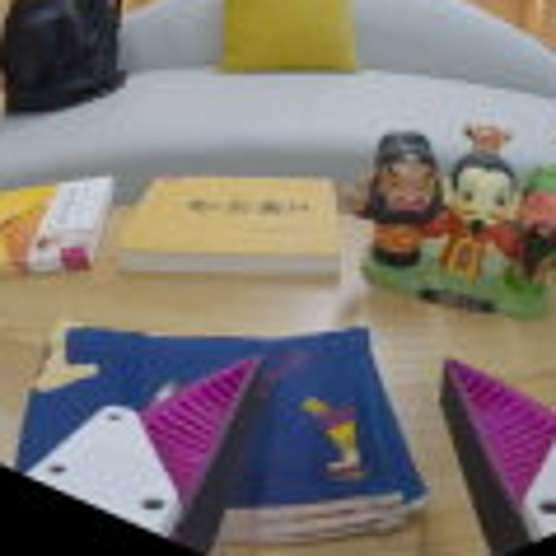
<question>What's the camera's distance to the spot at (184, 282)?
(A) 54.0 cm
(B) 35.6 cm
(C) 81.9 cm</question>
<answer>(B)</answer>
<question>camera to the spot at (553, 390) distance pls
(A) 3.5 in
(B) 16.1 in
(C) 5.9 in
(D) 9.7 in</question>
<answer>(D)</answer>
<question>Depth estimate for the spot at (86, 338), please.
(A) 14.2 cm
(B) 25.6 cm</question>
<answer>(B)</answer>
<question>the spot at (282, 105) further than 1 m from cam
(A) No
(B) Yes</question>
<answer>(A)</answer>
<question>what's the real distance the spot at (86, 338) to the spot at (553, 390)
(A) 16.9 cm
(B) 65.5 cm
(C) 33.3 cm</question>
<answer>(C)</answer>
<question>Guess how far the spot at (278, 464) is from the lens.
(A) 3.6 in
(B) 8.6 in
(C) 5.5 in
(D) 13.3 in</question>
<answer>(B)</answer>
